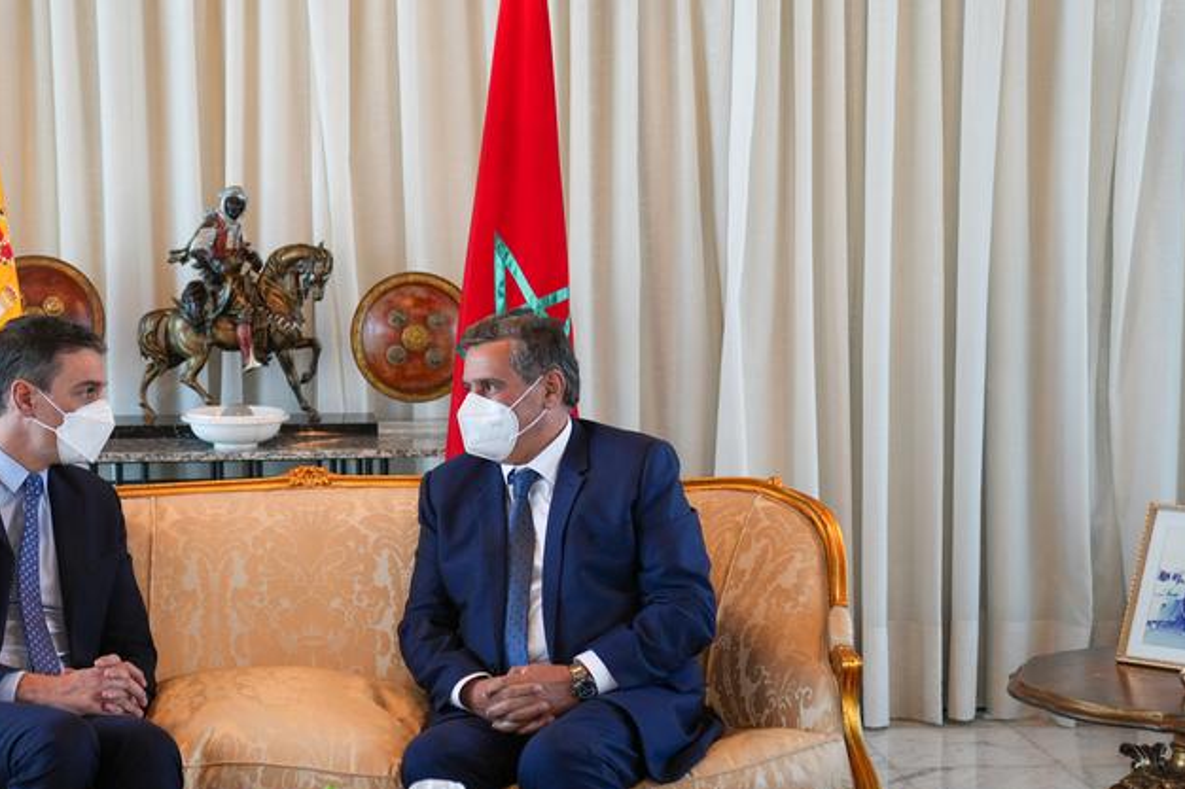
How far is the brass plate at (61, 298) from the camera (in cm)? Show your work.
Opposite edges: (16, 258), (105, 334)
True span ≈ 31.3 cm
Span in pixels = sqrt((105 - 16)^2 + (334 - 258)^2) = 117 px
Focal length ≈ 1760 px
Depth = focal length * true span / span in pixels = 1760 * 31.3 / 117 = 470.8 cm
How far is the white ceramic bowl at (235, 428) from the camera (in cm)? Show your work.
Opposite edges: (182, 420), (287, 420)
True span ≈ 26.6 cm
Span in pixels = 287 - 182 = 105 px
Depth = focal length * true span / span in pixels = 1760 * 26.6 / 105 = 445.9 cm
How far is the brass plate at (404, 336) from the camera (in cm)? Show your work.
Opposite edges: (407, 271), (408, 403)
True span ≈ 35.9 cm
Span in pixels = sqrt((408 - 407)^2 + (403 - 271)^2) = 132 px
Depth = focal length * true span / span in pixels = 1760 * 35.9 / 132 = 478.7 cm
